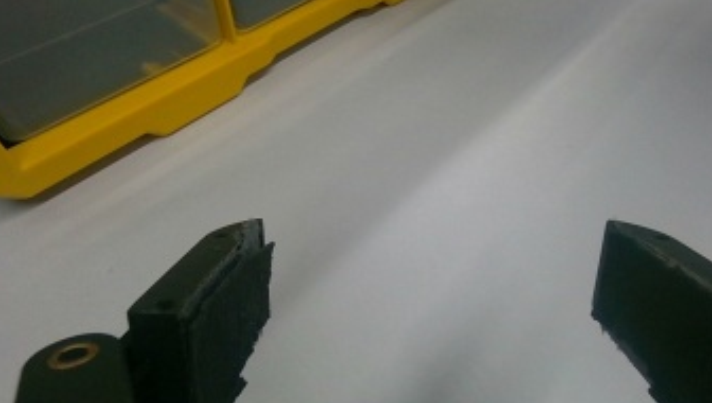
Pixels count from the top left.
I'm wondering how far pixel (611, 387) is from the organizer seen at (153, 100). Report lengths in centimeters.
24.6
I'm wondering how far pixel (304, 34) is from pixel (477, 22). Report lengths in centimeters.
12.8
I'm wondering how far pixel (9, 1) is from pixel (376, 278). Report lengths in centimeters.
17.9
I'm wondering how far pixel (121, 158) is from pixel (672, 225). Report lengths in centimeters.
28.2
